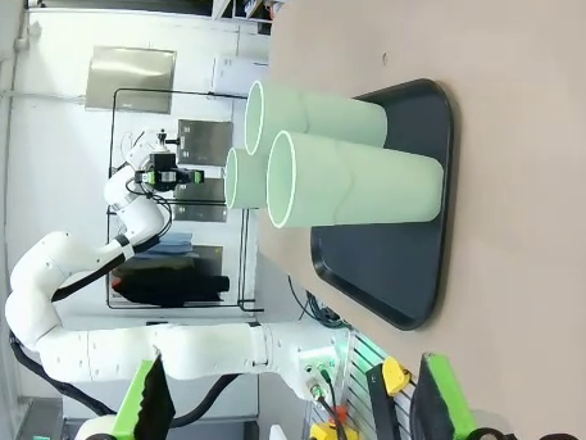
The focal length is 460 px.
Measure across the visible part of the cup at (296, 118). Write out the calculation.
Actual span ≈ 17.1 cm
Opposite edges: (245, 118), (386, 118)
Apparent span = 386 - 245 = 141 px
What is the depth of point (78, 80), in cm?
388.0
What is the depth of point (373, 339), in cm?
56.1
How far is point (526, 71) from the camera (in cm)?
32.4
